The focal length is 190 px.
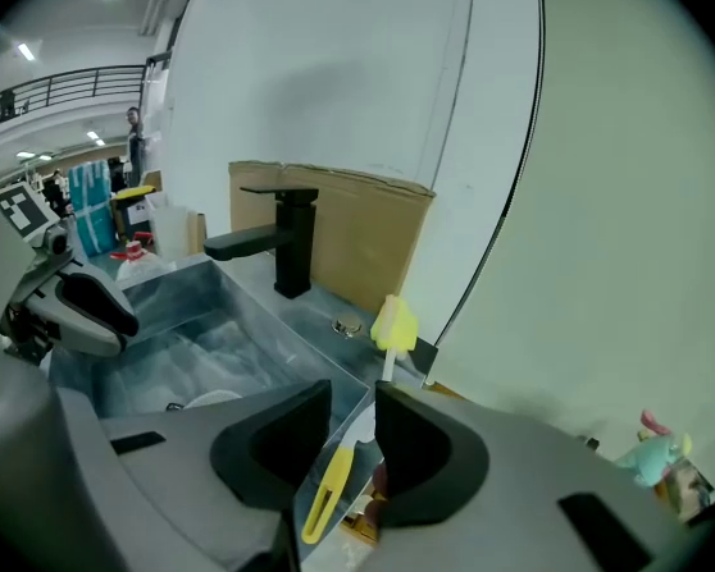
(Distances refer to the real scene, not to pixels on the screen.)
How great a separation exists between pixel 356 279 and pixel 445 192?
197 mm

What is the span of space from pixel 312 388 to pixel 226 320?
16.34 inches

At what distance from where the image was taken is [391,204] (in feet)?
0.86

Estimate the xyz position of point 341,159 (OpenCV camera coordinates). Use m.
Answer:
(-0.028, -0.229, 0.311)

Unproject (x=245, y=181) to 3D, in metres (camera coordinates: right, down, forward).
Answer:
(-0.312, -0.295, 0.454)

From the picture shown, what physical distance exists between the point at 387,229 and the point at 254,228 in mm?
189

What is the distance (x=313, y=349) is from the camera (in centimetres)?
23.9

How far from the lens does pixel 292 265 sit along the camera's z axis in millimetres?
283

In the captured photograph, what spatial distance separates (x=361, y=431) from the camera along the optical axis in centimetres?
15.0

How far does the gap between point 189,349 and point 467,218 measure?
0.53 meters

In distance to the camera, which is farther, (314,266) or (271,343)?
(314,266)

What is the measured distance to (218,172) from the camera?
553mm

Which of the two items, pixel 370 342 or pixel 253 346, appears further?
pixel 253 346

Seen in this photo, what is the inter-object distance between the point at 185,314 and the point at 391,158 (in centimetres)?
52.4

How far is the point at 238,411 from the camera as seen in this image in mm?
60

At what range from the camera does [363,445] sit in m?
0.15

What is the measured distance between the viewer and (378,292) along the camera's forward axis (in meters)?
0.33

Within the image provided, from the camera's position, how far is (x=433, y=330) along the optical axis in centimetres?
30.9

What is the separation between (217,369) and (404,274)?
0.37 m

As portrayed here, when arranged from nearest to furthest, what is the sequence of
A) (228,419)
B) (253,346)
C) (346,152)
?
(228,419) → (346,152) → (253,346)

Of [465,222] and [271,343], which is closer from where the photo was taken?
[465,222]

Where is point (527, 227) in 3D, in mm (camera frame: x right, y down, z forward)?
(290, -99, 263)

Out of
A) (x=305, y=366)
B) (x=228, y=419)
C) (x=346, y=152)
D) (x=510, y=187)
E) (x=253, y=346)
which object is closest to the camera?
(x=228, y=419)
